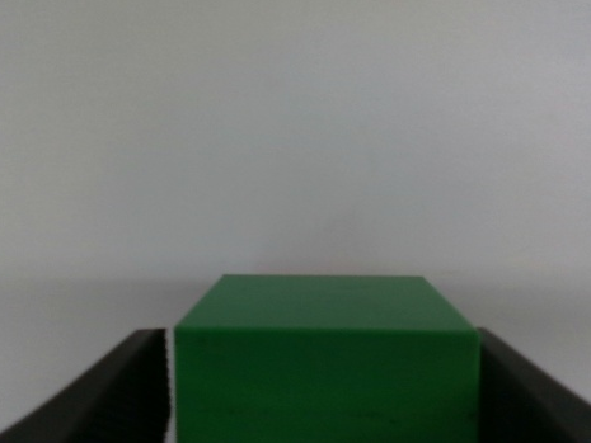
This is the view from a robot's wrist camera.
Prompt: is the surface at [127, 56] closer than 11 centimeters to the camera
Return JSON.
Response: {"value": false}

Prompt: is the surface at [455, 381] closer than 19 centimeters to the camera
Return JSON.
Response: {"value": true}

Prompt: is the surface at [403, 188] closer than 40 centimeters to the camera
Return JSON.
Response: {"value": true}

Prompt: is the surface at [252, 241] closer than 13 centimeters to the camera
Return JSON.
Response: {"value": false}

Prompt: is the surface at [411, 250] closer than 10 centimeters to the camera
Return JSON.
Response: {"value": false}

Prompt: is the surface at [136, 55] closer than 10 centimeters to the camera
Return JSON.
Response: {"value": false}

